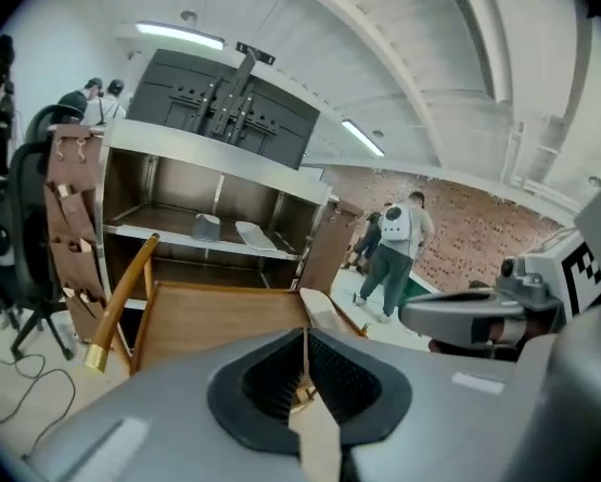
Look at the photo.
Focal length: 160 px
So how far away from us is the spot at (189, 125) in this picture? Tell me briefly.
Close to 2.5 ft.
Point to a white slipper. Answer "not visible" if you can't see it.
(317, 305)
